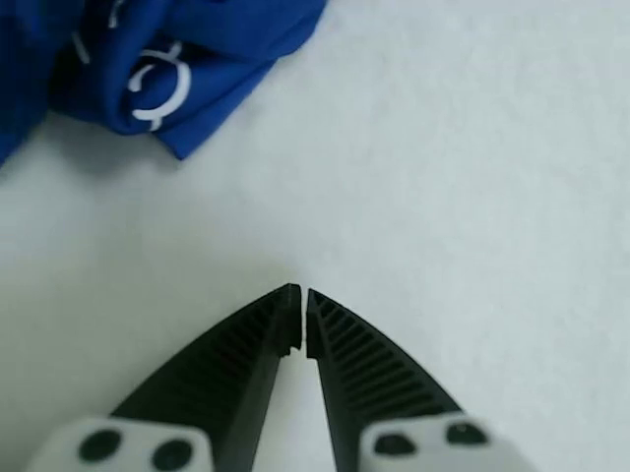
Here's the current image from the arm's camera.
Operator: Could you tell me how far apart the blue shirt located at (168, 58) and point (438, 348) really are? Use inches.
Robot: about 4.6 in
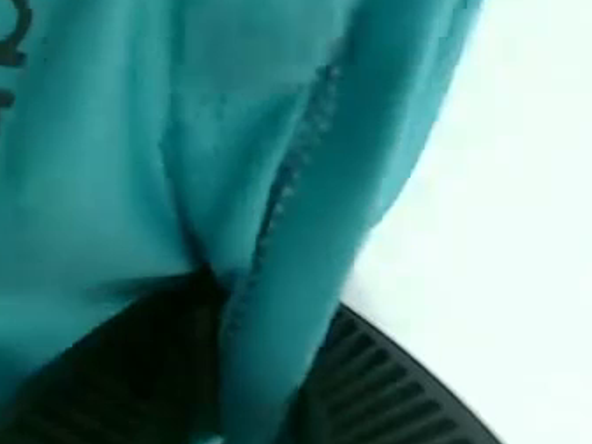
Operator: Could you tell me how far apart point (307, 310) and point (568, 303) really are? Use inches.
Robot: about 2.1 in
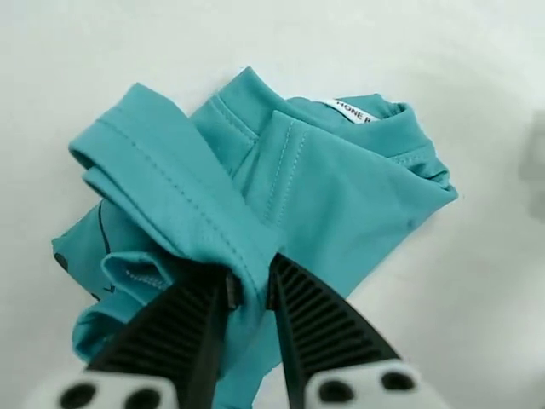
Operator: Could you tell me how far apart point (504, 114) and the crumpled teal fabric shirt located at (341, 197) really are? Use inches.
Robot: about 4.0 in
